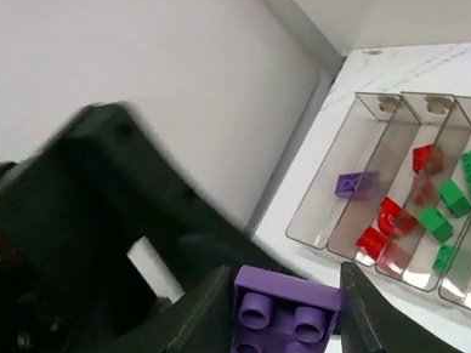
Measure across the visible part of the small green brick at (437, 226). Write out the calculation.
Real span ≈ 4.2 cm
Edges: (423, 210), (449, 238)
Span in pixels = √((449 − 423)² + (238 − 210)²) = 38 px
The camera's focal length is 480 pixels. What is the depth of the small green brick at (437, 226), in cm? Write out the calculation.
Depth = focal length × real span ÷ span in pixels = 480 × 4.2 ÷ 38 = 53.1 cm
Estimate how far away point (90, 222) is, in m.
0.161
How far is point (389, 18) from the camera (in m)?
0.706
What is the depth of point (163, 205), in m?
0.161
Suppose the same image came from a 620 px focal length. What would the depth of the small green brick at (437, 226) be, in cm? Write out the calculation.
Depth = focal length × real span ÷ span in pixels = 620 × 4.2 ÷ 38 = 68.5 cm
